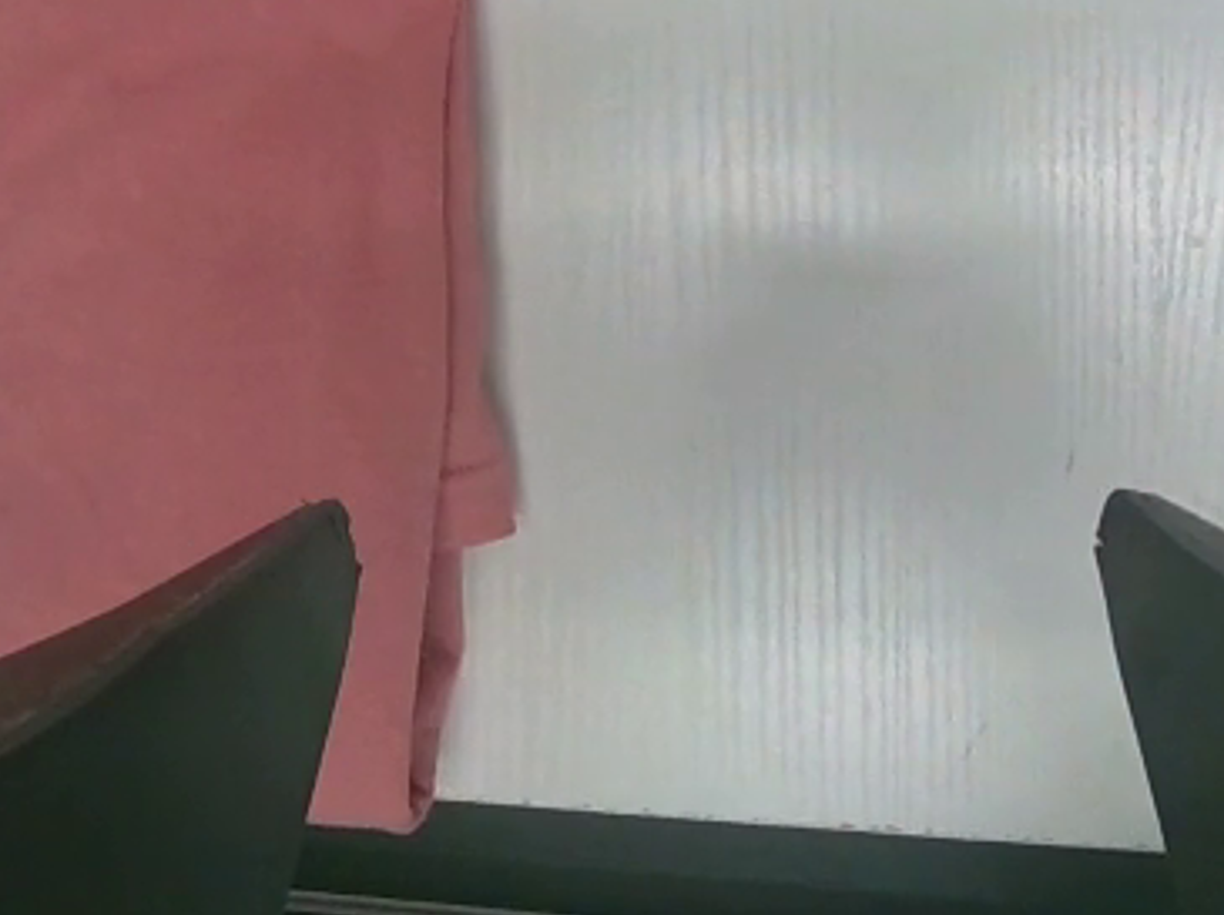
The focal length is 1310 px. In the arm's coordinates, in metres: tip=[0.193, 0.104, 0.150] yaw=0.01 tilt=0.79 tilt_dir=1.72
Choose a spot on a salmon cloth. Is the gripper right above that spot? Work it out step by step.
Salmon cloth: pixel (72, 266)
Spot straight below the gripper: (828, 375)
Error right in the image ≈ -0.180 m
Error up in the image ≈ 0.025 m
Image right, in the arm's axes = (cos(yaw), sin(yaw)) = (cos(0.01), sin(0.01)) = (1.000, 0.010)
Image up, in the arm's axes = (-sin(yaw), cos(yaw)) = (-0.010, 1.000)
Move = error right × image right + error up × image up = -0.180 × (1.000, 0.010) + 0.025 × (-0.010, 1.000) = (-0.180, 0.023) m
Target = tip + move = (0.193, 0.104) + (-0.180, 0.023) = (0.013, 0.127) m
Distance to move = √((-0.180)² + 0.023²) = 0.181 m
Lined up (within 0.02 m)? 0.181 ≥ 0.02, so no
